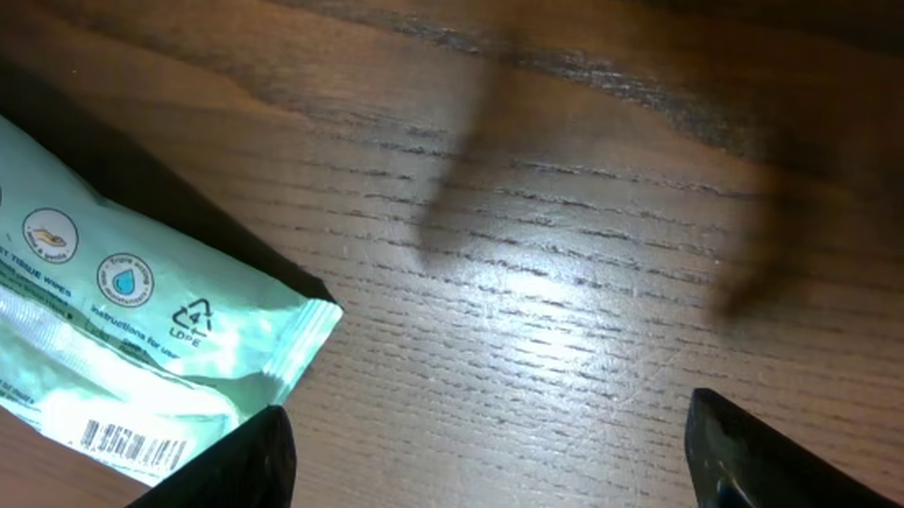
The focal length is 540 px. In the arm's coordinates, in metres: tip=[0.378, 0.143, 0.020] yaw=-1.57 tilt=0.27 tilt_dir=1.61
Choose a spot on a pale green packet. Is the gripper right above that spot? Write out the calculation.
Pale green packet: pixel (132, 339)
Spot straight below the gripper: (514, 343)
Gap right in the picture ≈ -0.086 m
Gap up in the picture ≈ 0.000 m
Picture right, in the arm's axes = (cos(yaw), sin(yaw)) = (cos(-1.57), sin(-1.57)) = (0.001, -1.000)
Picture up, in the arm's axes = (-sin(yaw), cos(yaw)) = (1.000, 0.001)
Move = gap right × picture right + gap up × picture up = -0.086 × (0.001, -1.000) + 0.000 × (1.000, 0.001) = (0.000, 0.086) m
Target = tip + move = (0.378, 0.143) + (0.000, 0.086) = (0.378, 0.229) m
Distance to move = √(0.000² + 0.086²) = 0.086 m
Lined up (within 0.02 m)? 0.086 ≥ 0.02, so no
